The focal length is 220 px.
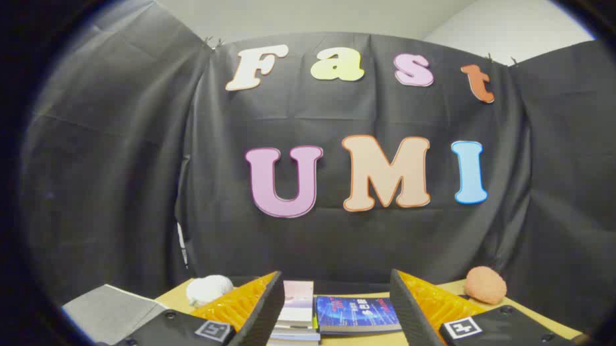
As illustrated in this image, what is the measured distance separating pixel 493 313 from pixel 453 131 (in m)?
0.907

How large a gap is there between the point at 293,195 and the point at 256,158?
219 mm

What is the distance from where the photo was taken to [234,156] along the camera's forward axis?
839mm

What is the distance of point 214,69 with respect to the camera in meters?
0.879

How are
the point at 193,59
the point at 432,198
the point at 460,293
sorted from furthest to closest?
the point at 193,59, the point at 432,198, the point at 460,293

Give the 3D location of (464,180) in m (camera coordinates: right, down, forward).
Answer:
(0.622, 0.019, 0.709)

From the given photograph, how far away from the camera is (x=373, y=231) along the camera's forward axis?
74.1 cm

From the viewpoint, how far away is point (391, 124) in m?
0.765

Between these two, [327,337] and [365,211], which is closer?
[327,337]

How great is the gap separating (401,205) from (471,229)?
1.124 ft

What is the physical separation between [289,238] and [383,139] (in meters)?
0.556

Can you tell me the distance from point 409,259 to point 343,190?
400 mm

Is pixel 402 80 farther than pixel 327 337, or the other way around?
pixel 402 80

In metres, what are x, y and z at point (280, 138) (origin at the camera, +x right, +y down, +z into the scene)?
(-0.107, -0.151, 0.819)

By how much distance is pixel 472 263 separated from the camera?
0.631 m

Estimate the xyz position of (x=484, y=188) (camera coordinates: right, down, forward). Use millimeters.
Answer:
(731, 58, 690)

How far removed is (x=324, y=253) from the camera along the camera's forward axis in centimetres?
76.8

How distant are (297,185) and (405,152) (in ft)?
1.389

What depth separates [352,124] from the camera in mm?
783

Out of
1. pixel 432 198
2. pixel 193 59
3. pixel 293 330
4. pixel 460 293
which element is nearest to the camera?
pixel 293 330

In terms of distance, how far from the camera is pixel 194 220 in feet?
2.714

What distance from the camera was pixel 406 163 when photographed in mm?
743
